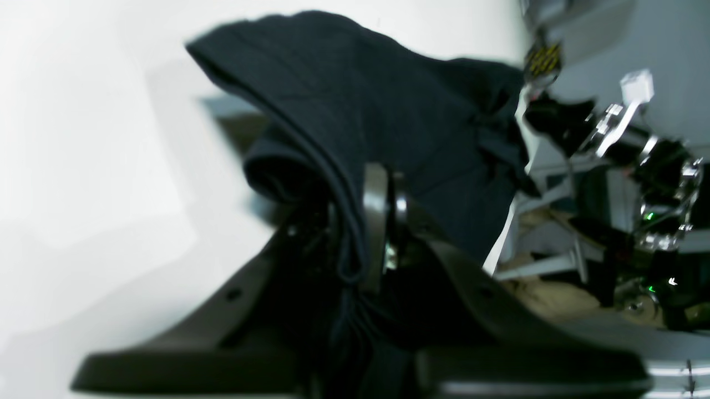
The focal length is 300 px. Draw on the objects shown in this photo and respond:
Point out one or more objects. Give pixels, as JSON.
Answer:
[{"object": "T-shirt", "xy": [388, 111]}]

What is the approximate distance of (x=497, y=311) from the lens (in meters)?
0.061

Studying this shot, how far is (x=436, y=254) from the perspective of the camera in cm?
7.9

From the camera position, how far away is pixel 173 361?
3.9 cm

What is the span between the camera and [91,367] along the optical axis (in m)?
0.038

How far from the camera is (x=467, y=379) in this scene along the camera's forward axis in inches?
1.53
